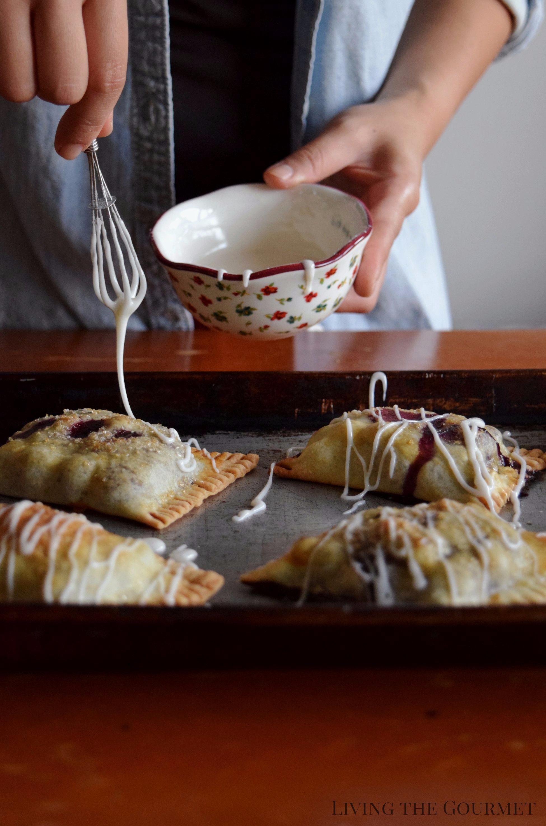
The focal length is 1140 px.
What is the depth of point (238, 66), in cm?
71.9
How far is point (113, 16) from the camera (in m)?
0.51
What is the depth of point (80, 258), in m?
0.74
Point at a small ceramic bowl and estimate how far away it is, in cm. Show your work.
Pixel: (263, 256)
Opposite edges: (163, 264), (365, 244)
Size in the image = √((365 − 163)² + (264 − 244)²) = 203 px
True size ≈ 11.2 cm
Depth = focal length × true size ÷ size in the image = 1140 × 11.2 ÷ 203 = 62.9 cm
